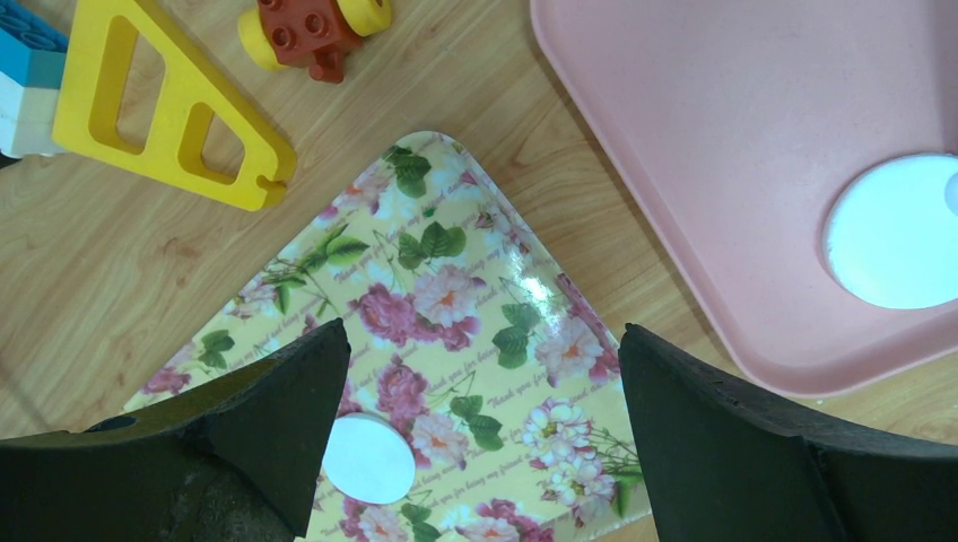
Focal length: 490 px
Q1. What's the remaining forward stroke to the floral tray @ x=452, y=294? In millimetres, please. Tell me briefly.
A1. Looks like 65 mm.

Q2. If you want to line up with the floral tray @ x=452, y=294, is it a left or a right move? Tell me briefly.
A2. Confirmed: left.

